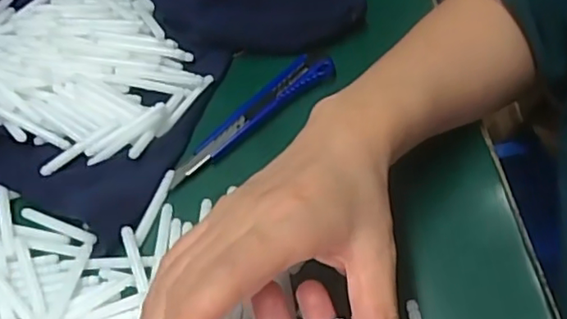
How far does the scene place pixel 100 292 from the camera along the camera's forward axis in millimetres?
346

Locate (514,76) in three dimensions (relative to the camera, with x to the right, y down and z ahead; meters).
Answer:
(0.138, -0.049, 0.339)

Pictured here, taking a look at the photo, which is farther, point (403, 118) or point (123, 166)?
point (123, 166)

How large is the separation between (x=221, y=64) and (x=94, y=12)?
9.9 centimetres

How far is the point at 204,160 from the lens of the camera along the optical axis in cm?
38.9

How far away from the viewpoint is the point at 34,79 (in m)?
0.424

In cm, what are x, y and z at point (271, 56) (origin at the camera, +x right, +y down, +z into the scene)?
(-0.7, -7.4, 43.3)

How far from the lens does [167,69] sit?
0.426 metres

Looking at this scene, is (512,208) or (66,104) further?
(66,104)

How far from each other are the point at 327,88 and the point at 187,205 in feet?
0.406

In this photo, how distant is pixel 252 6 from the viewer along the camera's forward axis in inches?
16.72

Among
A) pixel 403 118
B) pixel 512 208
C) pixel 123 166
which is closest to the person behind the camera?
pixel 403 118

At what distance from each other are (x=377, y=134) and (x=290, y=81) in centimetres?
13.5

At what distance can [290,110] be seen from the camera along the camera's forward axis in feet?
1.322

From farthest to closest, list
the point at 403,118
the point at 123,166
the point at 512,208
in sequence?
the point at 123,166 > the point at 512,208 > the point at 403,118

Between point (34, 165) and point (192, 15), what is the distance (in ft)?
0.469

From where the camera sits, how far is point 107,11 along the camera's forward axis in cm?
44.9

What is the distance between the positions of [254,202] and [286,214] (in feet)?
0.072

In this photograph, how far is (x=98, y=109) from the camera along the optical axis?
410 mm

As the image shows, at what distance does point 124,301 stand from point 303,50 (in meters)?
0.205

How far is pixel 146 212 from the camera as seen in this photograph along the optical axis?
37.5cm

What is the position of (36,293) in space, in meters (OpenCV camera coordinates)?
(-0.136, 0.076, 0.359)
